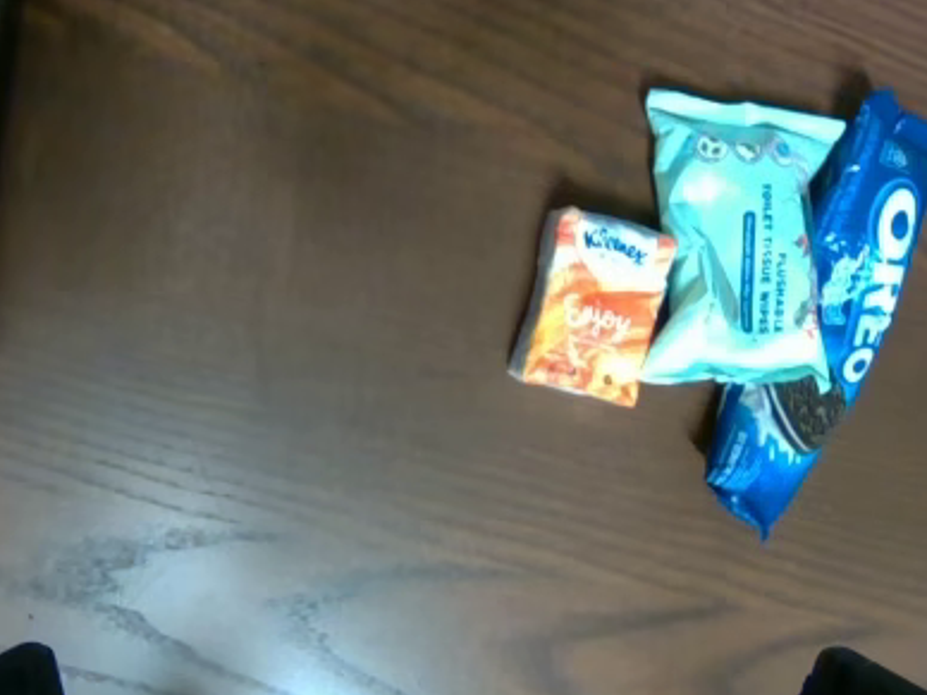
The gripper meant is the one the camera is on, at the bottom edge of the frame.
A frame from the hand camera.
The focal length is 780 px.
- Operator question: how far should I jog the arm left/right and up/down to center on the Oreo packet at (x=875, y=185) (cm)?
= right by 19.0, up by 1.7
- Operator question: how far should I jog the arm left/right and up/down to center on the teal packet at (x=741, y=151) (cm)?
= right by 12.7, up by 3.2
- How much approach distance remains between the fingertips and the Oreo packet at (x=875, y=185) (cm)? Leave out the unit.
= 26.5
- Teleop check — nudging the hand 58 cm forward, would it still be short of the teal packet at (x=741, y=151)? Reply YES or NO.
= NO.
